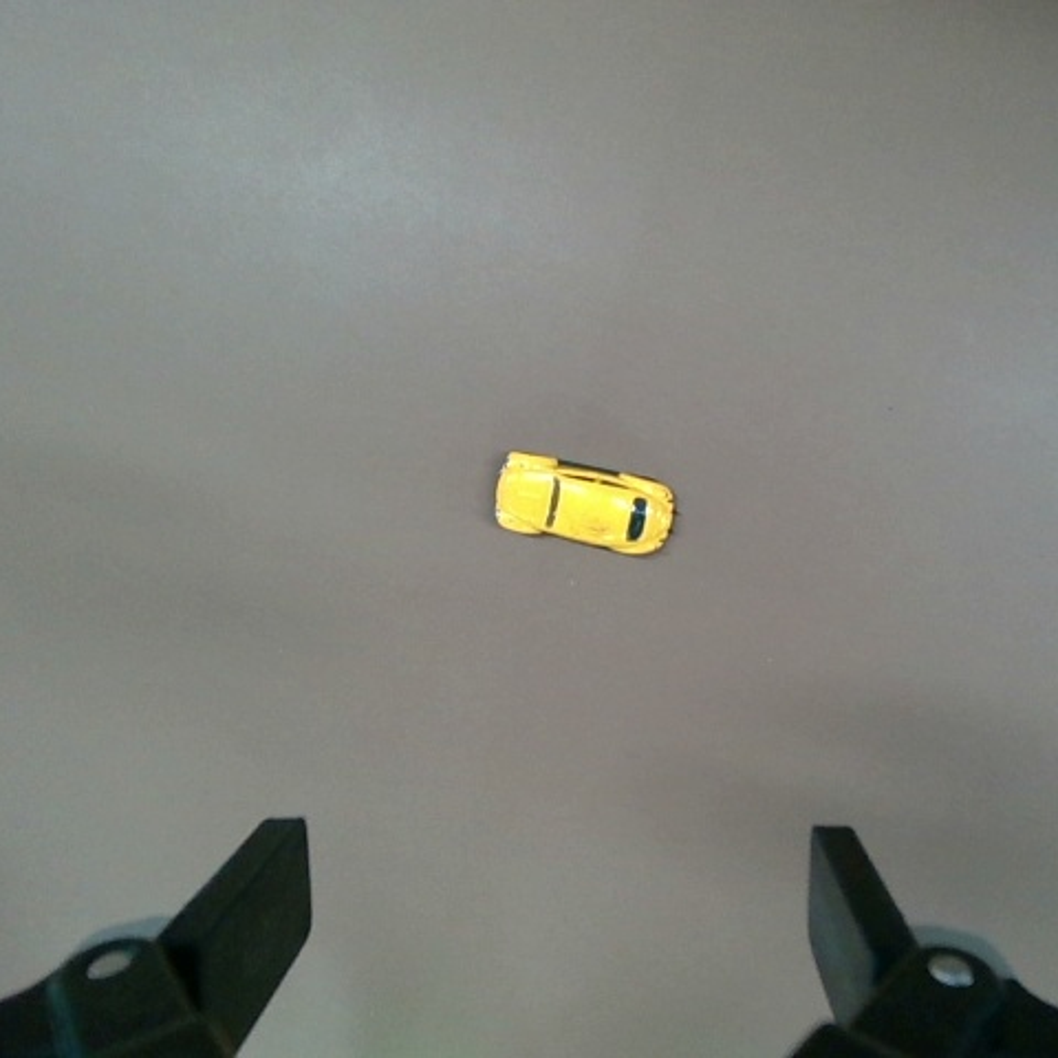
The car is how far from the camera?
A) 30.4 cm B) 49.2 cm
=> B
how wide would u say the car is
A) 9.3 cm B) 4.4 cm C) 2.1 cm
=> B
From the image, estimate how long the car really is.
A) 2.8 cm B) 5.5 cm C) 10.5 cm
=> C
